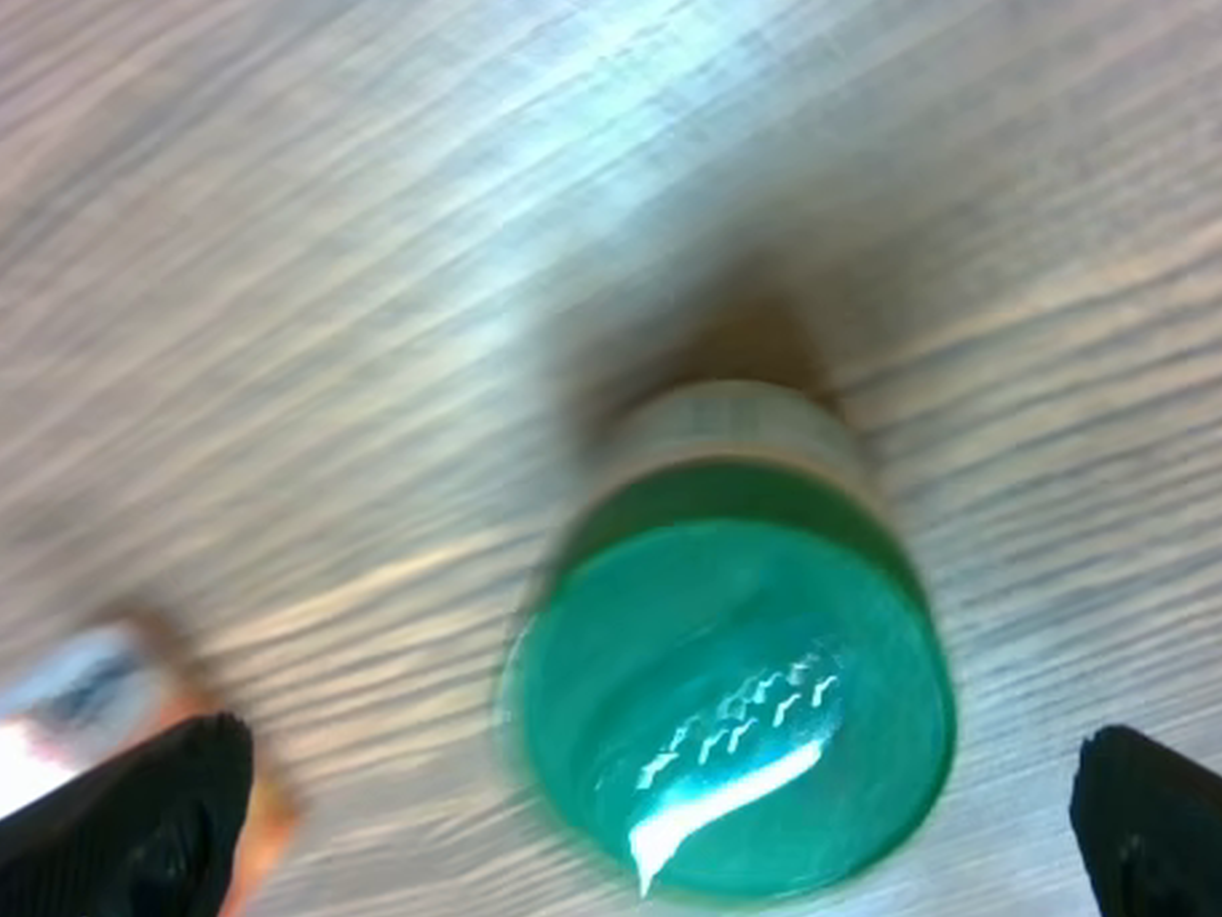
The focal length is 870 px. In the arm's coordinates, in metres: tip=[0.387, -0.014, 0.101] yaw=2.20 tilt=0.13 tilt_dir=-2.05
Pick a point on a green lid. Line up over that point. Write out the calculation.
Green lid: at (728, 707)
Spot straight below the gripper: (677, 651)
Gap right in the picture ≈ 0.007 m
Gap up in the picture ≈ -0.008 m
Picture right, in the arm's axes = (cos(yaw), sin(yaw)) = (cos(2.20), sin(2.20)) = (-0.589, 0.808)
Picture up, in the arm's axes = (-sin(yaw), cos(yaw)) = (-0.808, -0.589)
Move = gap right × picture right + gap up × picture up = 0.007 × (-0.589, 0.808) + (-0.008) × (-0.808, -0.589) = (0.002, 0.010) m
New position = tip + move = (0.387, -0.014) + (0.002, 0.010) = (0.389, -0.004) m
Length of the move = √(0.002² + 0.010²) = 0.010 m
Already lined up (within 0.02 m)? 0.010 < 0.02, so yes
